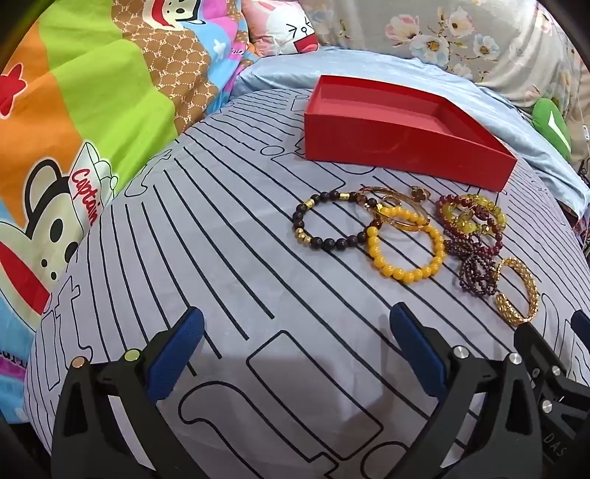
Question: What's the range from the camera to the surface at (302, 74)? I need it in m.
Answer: It's about 0.403 m away.

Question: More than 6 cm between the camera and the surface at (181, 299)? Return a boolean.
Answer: true

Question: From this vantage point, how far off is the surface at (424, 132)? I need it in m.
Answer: About 0.160 m.

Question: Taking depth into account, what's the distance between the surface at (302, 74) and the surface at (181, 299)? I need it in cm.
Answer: 49.6 cm or so.

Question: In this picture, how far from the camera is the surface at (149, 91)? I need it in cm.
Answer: The camera is 23.9 cm from the surface at (149, 91).

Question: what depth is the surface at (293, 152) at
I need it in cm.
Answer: The surface at (293, 152) sits about 22.6 cm away.

